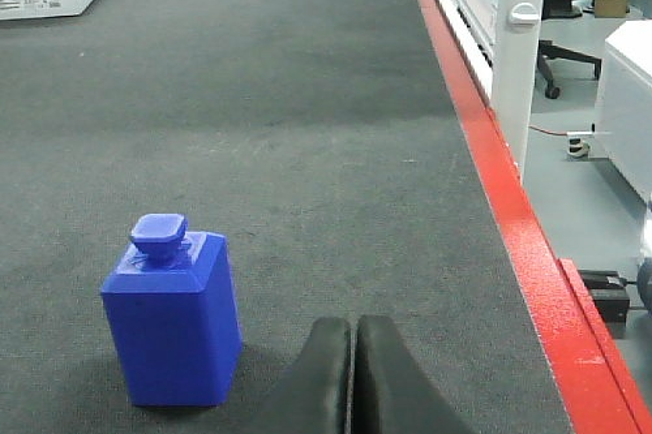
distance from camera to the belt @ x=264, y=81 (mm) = 727
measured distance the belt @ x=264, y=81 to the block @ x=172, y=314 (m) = 0.49
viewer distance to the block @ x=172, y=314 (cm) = 28
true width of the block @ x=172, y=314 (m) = 0.06
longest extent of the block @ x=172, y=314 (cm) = 9
